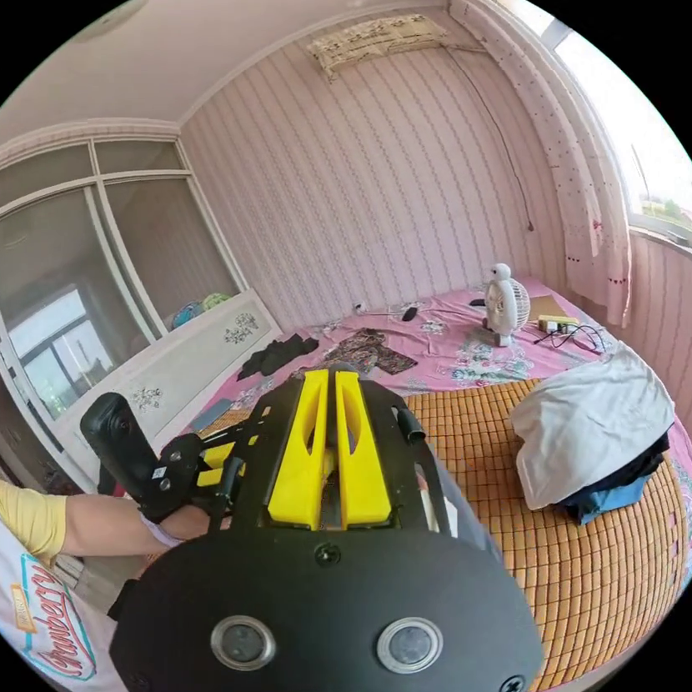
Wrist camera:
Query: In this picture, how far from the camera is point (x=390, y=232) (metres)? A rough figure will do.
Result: 1.3
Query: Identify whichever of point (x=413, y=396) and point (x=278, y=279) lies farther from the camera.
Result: point (x=278, y=279)
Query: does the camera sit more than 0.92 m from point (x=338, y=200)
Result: Yes.
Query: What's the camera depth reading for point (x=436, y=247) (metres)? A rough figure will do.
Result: 1.2
